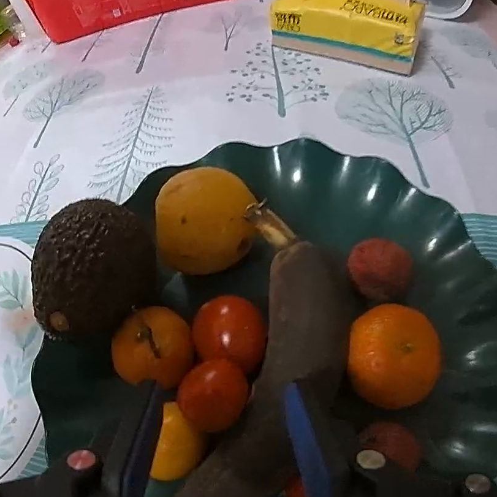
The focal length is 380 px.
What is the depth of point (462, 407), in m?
0.140
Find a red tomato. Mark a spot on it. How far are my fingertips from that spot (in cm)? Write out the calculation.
Where the fingertips would meet: pixel (227, 393), depth: about 12.9 cm
Red tomato: pixel (227, 326), depth: about 15.7 cm
Forward = object depth - fingertip depth = 15.7 - 12.9 = 2.8 cm
Right of the fingertips: about 0.0 cm
Down from the fingertips: about -2.1 cm
Straight-line distance = sqrt(forward^2 + right^2 + down^2) = sqrt(2.8^2 + 0.0^2 + (-2.1)^2) = 3.5 cm
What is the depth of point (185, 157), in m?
0.253
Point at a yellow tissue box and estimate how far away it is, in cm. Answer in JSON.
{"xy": [350, 8], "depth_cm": 23.6}
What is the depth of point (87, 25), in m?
0.383
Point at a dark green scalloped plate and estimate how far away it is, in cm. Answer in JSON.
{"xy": [336, 199], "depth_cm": 20.1}
